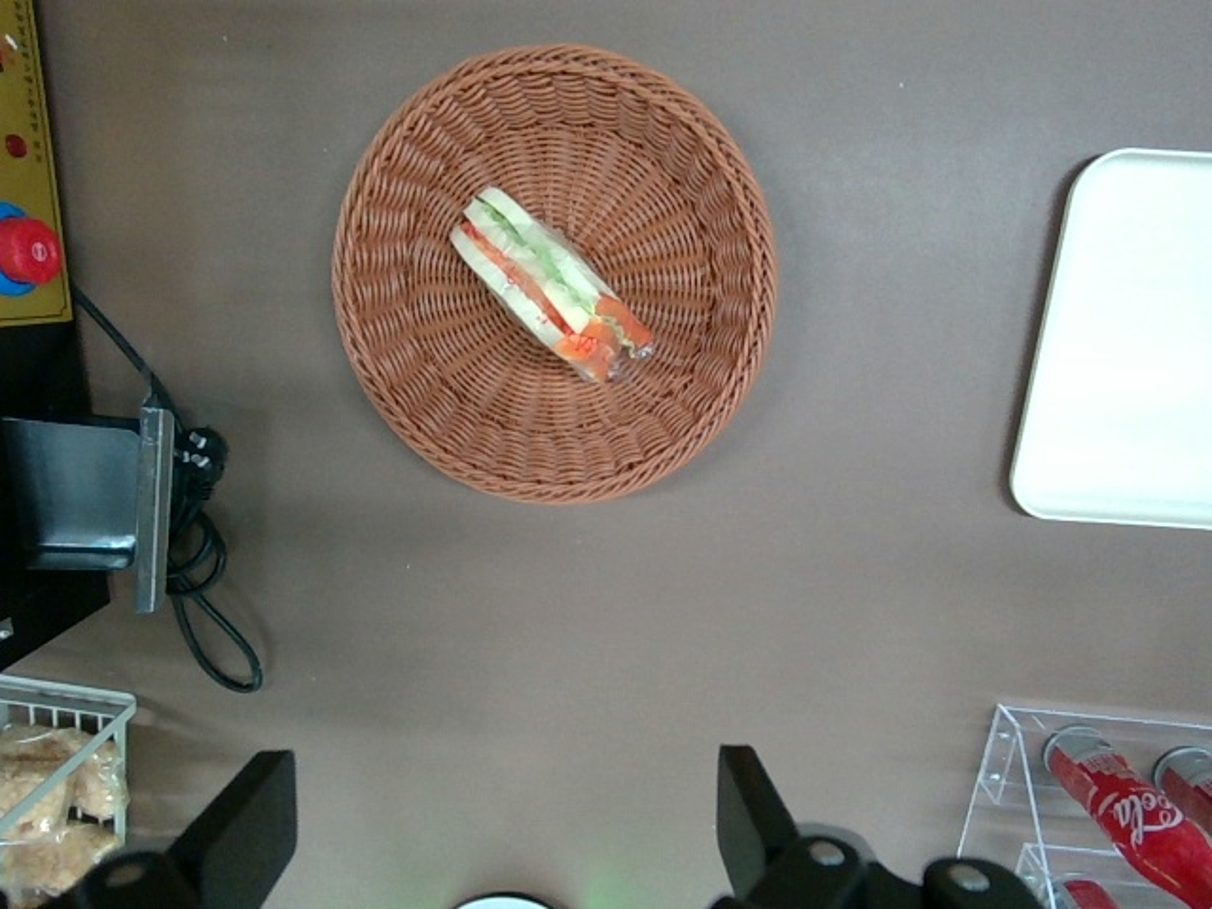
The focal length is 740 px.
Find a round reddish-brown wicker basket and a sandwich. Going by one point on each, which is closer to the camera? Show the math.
Round reddish-brown wicker basket: pixel (455, 400), depth ≈ 54.3 cm
Sandwich: pixel (550, 290), depth ≈ 42.5 cm
Comparison: 42.5 < 54.3
Closer: sandwich
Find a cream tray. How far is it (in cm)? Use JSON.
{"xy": [1137, 379], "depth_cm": 53.4}
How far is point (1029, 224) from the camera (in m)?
0.51
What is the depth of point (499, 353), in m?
0.53
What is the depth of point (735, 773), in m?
0.13
